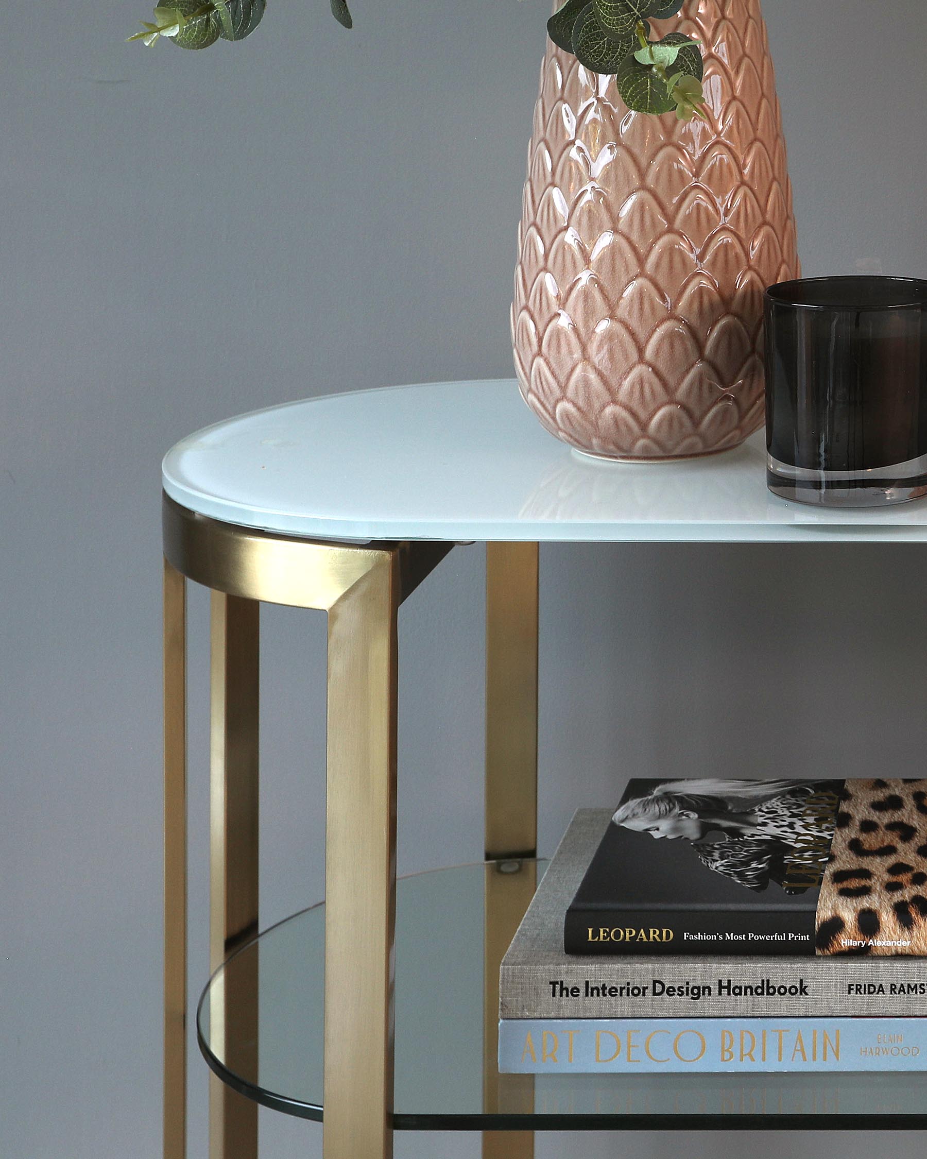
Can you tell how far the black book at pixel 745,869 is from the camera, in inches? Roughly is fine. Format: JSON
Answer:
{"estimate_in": 35}
